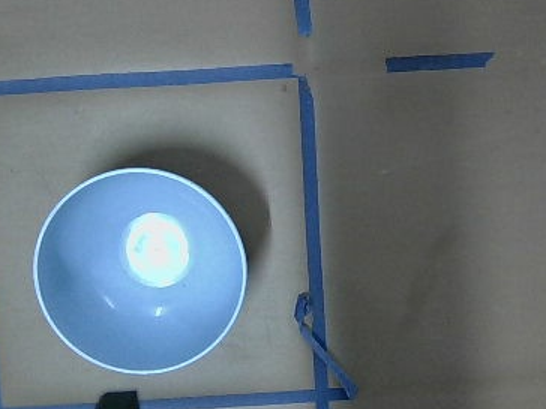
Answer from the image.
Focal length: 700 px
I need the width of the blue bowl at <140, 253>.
13.3 cm
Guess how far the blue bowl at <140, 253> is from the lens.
48.7 cm
